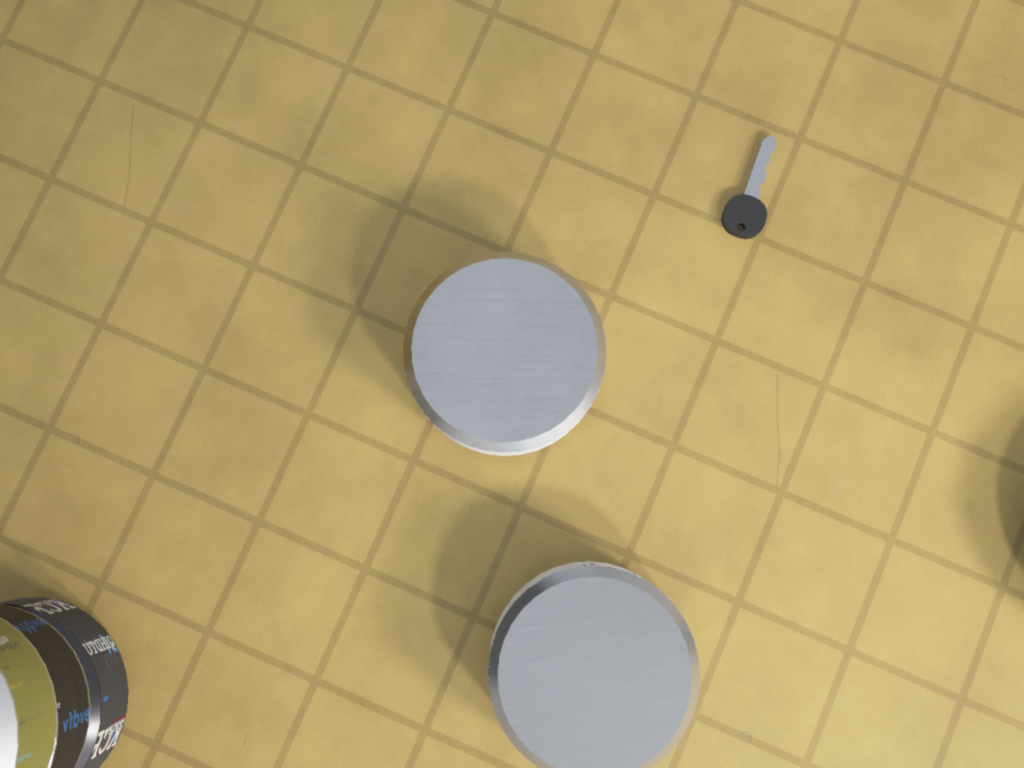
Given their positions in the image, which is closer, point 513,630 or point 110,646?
point 513,630

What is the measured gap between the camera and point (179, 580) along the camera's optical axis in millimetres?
411

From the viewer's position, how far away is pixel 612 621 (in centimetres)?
37.4

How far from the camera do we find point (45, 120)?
43.7 centimetres

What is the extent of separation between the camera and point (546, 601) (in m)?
0.38

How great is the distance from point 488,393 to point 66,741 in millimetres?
205

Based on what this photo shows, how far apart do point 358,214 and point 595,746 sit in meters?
0.25

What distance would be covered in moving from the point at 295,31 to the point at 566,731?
0.34 meters

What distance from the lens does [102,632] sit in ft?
1.31

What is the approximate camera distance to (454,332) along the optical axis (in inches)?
15.29

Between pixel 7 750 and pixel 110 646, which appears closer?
pixel 7 750

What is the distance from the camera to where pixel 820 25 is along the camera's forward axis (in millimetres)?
441

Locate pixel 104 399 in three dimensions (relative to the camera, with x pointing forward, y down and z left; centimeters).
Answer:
(42.1, 0.7, 18.3)

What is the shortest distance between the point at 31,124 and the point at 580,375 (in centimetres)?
28.2

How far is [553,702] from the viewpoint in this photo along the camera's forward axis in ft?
1.22

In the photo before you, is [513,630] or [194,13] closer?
[513,630]

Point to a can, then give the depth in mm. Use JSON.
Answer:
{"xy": [593, 669], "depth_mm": 372}

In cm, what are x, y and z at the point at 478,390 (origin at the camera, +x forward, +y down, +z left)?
(38.6, 0.3, 1.4)
